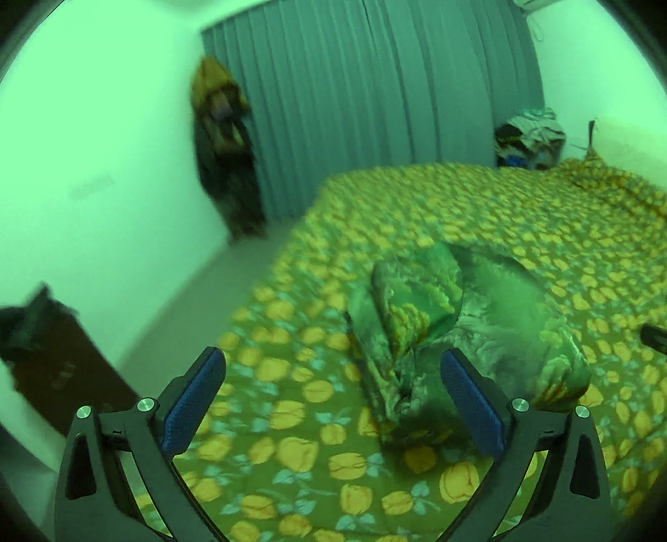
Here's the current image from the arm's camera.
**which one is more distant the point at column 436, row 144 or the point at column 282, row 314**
the point at column 436, row 144

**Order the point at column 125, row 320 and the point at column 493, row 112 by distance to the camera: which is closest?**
the point at column 125, row 320

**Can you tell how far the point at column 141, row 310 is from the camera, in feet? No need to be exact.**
4ft

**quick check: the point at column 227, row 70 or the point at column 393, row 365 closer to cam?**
the point at column 393, row 365

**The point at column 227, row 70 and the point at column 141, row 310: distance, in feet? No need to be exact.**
7ft

